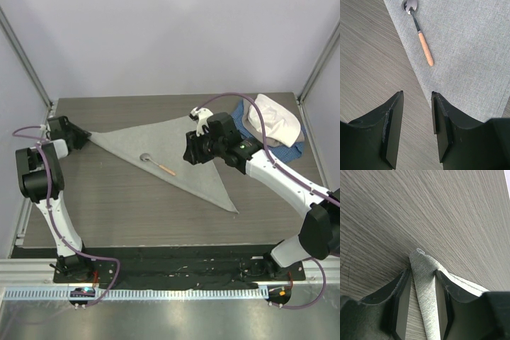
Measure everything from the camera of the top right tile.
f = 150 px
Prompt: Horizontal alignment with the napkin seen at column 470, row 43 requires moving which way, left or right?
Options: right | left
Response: right

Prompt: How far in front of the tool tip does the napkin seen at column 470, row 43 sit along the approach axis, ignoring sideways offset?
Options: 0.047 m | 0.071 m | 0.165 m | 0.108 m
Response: 0.165 m

